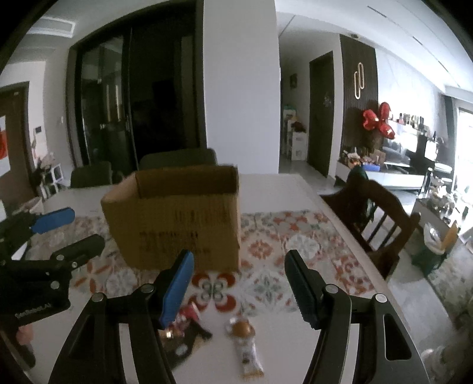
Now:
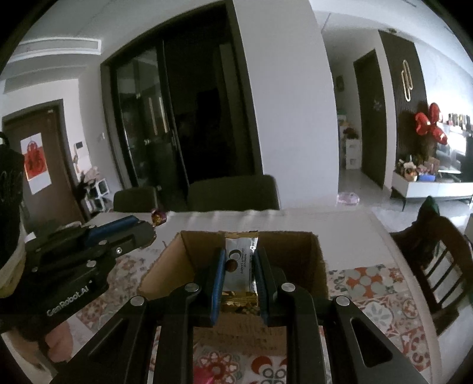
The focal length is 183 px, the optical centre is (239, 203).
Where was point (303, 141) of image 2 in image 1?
[247, 128]
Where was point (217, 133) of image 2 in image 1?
[168, 120]
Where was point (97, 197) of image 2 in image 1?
[52, 183]
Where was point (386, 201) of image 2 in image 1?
[329, 188]
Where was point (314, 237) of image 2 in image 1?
[234, 168]
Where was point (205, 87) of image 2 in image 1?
[162, 76]
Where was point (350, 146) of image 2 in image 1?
[297, 138]
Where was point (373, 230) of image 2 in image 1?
[300, 189]
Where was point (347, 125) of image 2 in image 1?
[295, 119]
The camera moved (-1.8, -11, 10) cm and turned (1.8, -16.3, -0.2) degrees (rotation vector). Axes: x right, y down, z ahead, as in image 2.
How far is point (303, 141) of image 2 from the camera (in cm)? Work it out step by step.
Same point in image 1: (247, 128)
Lens distortion: too large to triangulate
Estimated depth ≈ 121.3 cm
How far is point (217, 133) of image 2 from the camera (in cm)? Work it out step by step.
Same point in image 1: (168, 120)
Lens distortion: too large to triangulate
Estimated depth ≈ 149.3 cm
